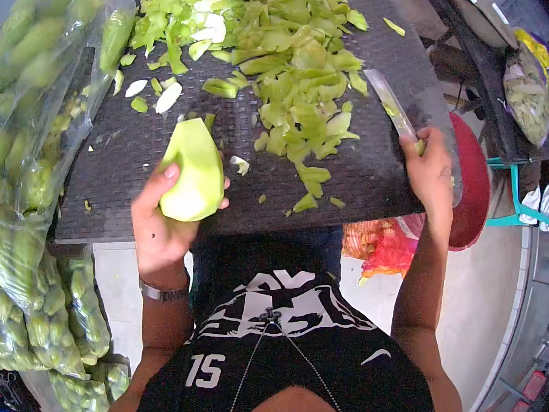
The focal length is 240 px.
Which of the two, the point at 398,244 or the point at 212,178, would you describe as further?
the point at 398,244

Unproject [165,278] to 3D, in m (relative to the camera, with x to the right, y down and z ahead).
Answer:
(-0.131, 0.090, 0.263)

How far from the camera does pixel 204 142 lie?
23.1 centimetres

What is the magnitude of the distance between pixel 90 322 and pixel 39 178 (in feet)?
3.130

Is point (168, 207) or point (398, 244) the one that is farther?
point (398, 244)

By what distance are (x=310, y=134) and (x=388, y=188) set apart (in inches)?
6.38

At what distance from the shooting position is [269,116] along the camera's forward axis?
0.350m

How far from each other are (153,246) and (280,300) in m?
0.210

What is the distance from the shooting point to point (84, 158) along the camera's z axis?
31.8 centimetres

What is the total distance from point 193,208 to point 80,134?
30.8 centimetres

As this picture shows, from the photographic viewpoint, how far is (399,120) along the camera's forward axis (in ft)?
1.188

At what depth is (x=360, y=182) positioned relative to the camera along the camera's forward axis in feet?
1.216

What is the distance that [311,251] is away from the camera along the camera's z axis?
398 mm

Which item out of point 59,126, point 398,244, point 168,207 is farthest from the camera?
point 398,244

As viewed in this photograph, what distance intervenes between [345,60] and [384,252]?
0.600 meters

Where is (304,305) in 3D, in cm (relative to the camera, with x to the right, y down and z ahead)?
(4.7, 14.3, 32.3)

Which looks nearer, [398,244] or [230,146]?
[230,146]

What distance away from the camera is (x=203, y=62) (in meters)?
0.350

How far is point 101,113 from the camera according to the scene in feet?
1.056

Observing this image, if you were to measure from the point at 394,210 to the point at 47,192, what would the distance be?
59.8cm

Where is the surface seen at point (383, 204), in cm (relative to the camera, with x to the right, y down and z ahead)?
(18.6, -0.2, 37.7)

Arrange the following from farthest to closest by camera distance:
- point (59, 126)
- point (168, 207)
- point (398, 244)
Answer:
point (398, 244) > point (59, 126) > point (168, 207)

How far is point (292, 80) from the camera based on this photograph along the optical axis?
343 mm
